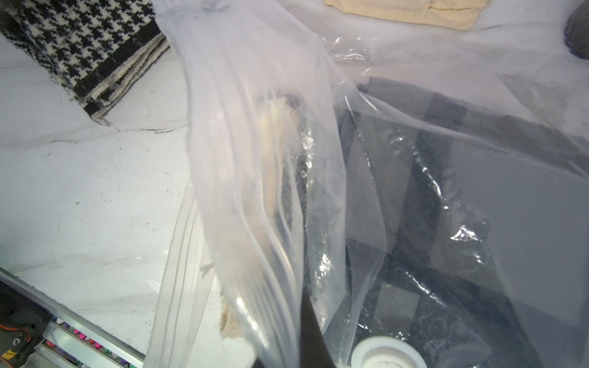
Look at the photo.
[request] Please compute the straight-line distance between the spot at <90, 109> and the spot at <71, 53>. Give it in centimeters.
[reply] Around 7.0 cm, point to point.
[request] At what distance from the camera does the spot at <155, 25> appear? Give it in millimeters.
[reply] It's about 313 mm away.
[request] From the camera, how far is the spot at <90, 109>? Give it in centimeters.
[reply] About 31.1 cm from the camera.
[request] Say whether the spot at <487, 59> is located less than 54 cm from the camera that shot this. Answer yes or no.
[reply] Yes
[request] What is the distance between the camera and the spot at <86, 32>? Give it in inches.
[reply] The spot at <86, 32> sits about 11.6 in away.
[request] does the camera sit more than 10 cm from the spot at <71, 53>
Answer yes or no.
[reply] Yes
